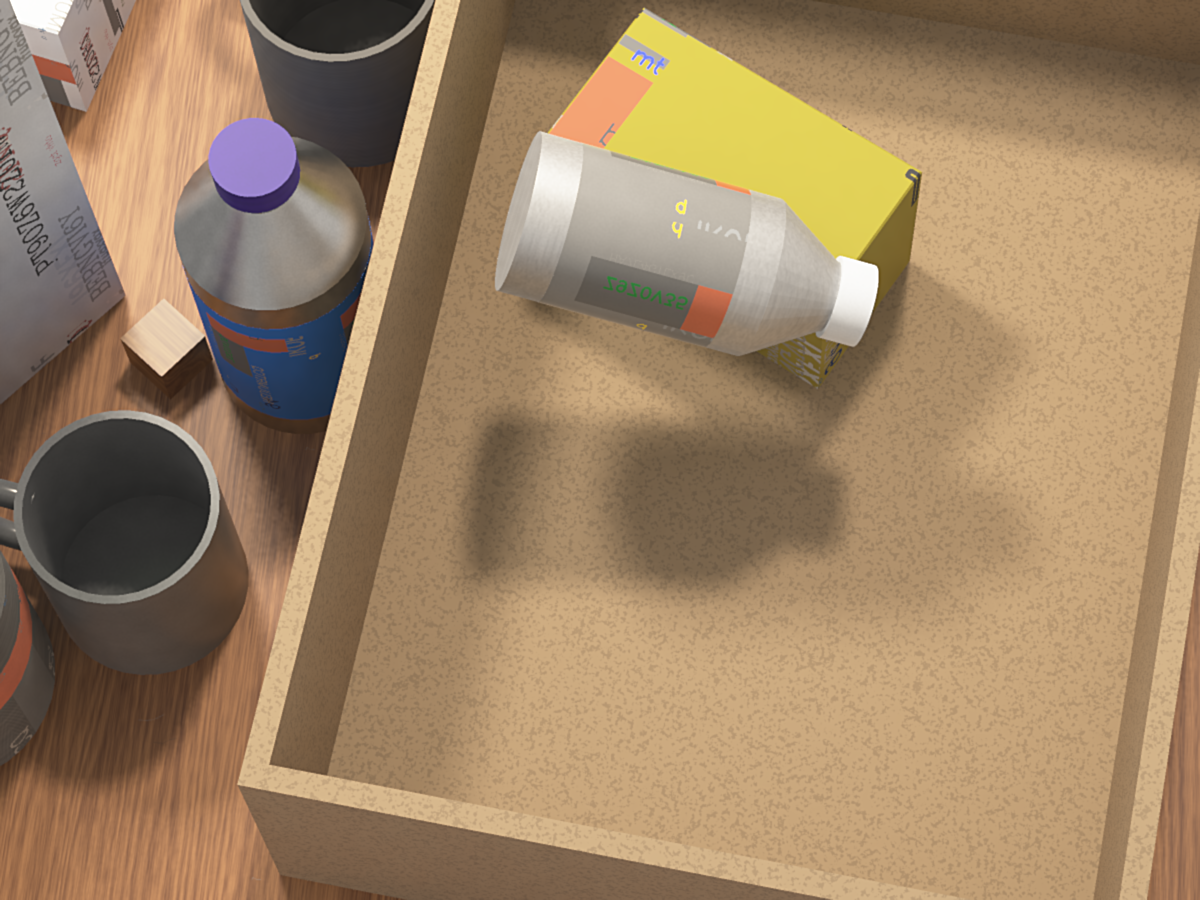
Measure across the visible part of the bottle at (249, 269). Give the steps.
True size ≈ 6.8 cm
Opposite edges: (178, 251), (360, 297)
Apparent size = √((360 - 178)² + (297 - 251)²) = 188 px
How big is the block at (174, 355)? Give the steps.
True size ≈ 3.0 cm
Opposite edges: (140, 321), (194, 376)
Apparent size = √((194 - 140)² + (376 - 321)²) = 77 px
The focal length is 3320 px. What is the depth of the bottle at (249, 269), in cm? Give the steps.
Distance from the camera = focal length · true size / apparent size = 3320 · 6.8 / 188 = 120.1 cm
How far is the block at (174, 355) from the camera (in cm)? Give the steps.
Distance from the camera = focal length · true size / apparent size = 3320 · 3.0 / 77 = 129.4 cm
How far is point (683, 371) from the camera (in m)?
1.277
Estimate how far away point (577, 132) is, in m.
1.228
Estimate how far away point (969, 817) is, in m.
1.209
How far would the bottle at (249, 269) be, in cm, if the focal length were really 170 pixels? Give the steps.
Distance from the camera = focal length · true size / apparent size = 170 · 6.8 / 188 = 6.1 cm
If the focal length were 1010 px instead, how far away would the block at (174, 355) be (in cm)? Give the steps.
Distance from the camera = focal length · true size / apparent size = 1010 · 3.0 / 77 = 39.4 cm
